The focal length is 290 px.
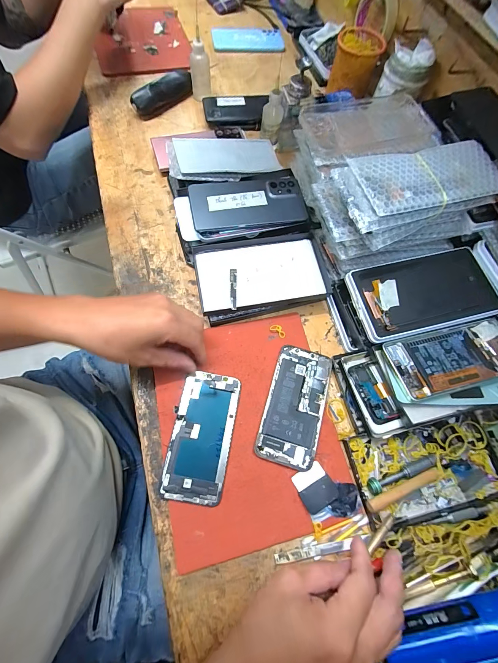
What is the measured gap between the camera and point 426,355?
13.00 inches

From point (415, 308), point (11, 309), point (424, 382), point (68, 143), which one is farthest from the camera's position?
point (68, 143)

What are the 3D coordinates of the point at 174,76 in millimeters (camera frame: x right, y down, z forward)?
(-135, -463, 517)

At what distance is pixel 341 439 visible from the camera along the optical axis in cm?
33.8

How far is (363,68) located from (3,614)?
32.14 inches

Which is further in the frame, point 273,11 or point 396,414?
point 273,11

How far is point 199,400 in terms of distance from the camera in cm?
33.6

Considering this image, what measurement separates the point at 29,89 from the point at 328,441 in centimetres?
66.9

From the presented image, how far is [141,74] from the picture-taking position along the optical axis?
1.840 feet

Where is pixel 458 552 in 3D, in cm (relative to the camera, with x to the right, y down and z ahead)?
(21.1, 22.3, 28.8)

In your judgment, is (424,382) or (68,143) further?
(68,143)

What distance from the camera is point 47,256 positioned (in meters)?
0.73

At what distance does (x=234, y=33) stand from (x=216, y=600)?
0.97 metres

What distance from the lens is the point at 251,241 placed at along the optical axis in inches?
15.49

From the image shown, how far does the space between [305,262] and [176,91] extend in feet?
1.30

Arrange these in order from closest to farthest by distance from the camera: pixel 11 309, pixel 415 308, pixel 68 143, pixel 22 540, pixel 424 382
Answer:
pixel 22 540 < pixel 11 309 < pixel 424 382 < pixel 415 308 < pixel 68 143

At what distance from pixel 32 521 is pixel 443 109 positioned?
67.3 centimetres

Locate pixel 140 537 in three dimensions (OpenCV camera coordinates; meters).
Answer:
(-0.152, 0.288, 0.398)

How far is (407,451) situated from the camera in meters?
0.33

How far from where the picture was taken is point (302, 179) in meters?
0.42

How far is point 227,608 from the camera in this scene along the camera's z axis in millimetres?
272

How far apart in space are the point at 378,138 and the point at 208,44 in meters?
0.57

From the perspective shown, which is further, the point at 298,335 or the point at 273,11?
the point at 273,11
